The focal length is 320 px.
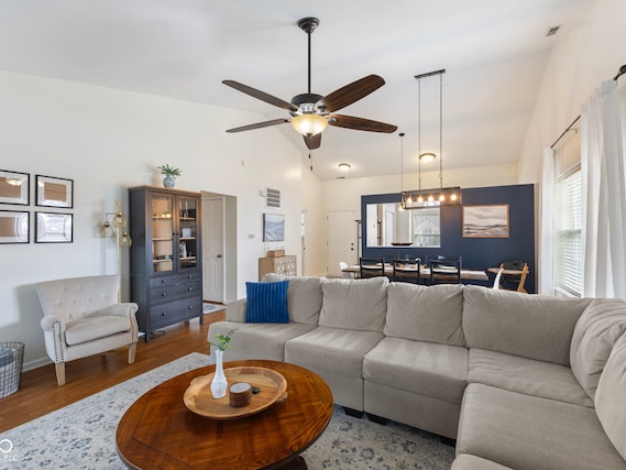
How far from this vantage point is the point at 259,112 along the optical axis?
5860 millimetres

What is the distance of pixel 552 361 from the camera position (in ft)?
6.75

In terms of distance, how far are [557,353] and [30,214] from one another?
4636mm

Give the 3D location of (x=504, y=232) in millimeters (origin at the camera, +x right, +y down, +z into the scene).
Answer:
(3654, -43, 6014)

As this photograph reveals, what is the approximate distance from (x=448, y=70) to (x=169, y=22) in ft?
11.5

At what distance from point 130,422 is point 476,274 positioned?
4623 millimetres

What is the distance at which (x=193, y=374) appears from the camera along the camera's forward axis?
76.1 inches

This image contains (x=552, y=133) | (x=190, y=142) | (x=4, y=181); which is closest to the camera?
(x=4, y=181)

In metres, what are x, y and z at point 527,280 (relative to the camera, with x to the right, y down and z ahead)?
(3.91, 0.82, 5.74)

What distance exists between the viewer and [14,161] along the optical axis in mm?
3124

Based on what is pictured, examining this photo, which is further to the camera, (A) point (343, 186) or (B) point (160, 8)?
(A) point (343, 186)

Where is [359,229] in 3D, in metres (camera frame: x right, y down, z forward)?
(1.30, -0.16, 8.93)

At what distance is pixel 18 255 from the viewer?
3.14 meters

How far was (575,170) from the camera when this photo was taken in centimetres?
337

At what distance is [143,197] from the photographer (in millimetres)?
3933

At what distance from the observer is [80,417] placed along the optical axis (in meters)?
2.29

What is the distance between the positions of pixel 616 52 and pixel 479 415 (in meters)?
2.74

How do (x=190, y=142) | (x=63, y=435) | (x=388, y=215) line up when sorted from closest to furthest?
1. (x=63, y=435)
2. (x=190, y=142)
3. (x=388, y=215)

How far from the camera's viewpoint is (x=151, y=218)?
4.01 meters

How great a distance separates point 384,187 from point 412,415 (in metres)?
7.10

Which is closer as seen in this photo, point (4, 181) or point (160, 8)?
point (160, 8)

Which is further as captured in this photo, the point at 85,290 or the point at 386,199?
the point at 386,199

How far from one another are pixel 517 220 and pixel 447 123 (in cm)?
224
